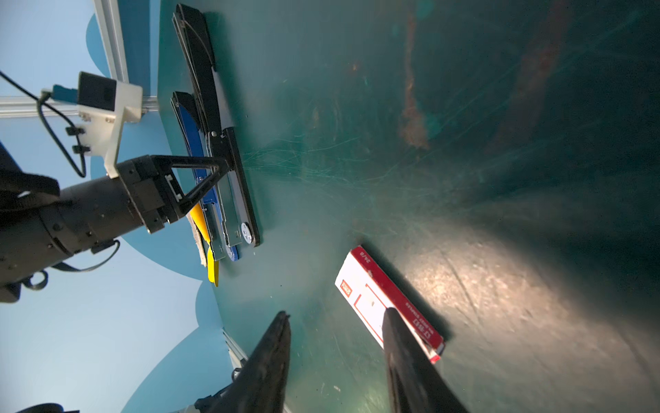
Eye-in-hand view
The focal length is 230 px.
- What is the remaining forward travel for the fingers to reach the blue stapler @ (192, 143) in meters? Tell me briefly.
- Looks like 0.320 metres.
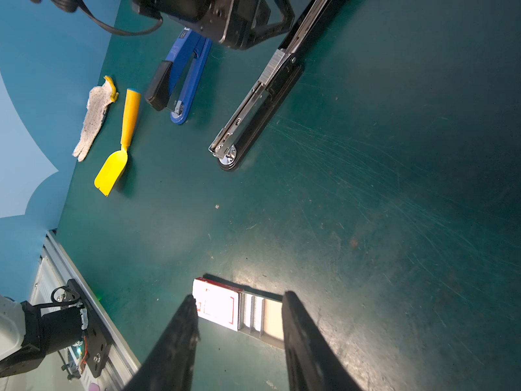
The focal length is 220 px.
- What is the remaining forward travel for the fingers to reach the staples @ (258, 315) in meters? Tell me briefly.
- Looks like 0.091 metres.
